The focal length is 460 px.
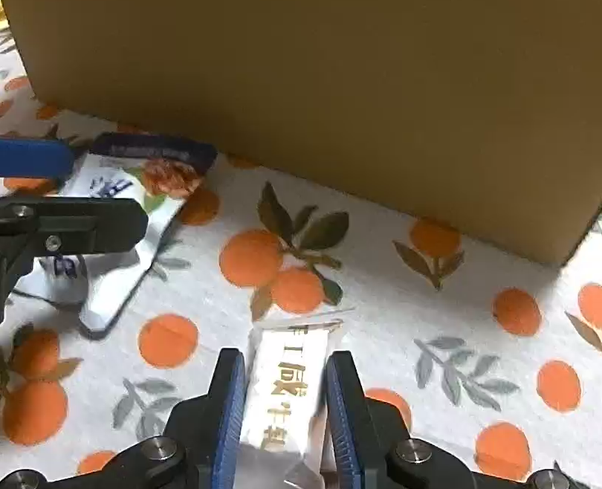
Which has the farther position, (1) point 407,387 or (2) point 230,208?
(2) point 230,208

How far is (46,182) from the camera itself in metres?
0.196

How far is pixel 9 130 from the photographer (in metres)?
0.227

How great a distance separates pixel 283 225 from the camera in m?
0.179

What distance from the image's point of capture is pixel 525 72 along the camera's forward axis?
0.115 metres

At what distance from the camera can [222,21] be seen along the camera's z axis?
14.8 cm

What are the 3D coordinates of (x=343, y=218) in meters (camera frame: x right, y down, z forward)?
(0.017, -0.010, 0.181)

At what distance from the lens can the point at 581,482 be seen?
4.38 inches

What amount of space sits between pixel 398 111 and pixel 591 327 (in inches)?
4.29

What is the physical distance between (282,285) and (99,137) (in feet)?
0.364

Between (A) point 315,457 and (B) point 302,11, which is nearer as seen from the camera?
(A) point 315,457

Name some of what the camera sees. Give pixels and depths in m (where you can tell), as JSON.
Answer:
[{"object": "small white packet", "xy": [288, 398], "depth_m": 0.108}, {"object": "white-and-blue pouch", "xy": [140, 190]}, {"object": "cardboard box", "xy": [333, 49], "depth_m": 0.140}]

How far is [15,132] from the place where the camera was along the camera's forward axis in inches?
8.87

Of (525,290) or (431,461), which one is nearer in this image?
(431,461)

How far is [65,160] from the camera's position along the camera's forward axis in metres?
0.188

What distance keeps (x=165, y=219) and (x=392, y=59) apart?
0.323 ft

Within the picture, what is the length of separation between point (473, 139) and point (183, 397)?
125mm

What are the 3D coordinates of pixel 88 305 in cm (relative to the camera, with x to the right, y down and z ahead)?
(-7.4, 2.2, 14.7)
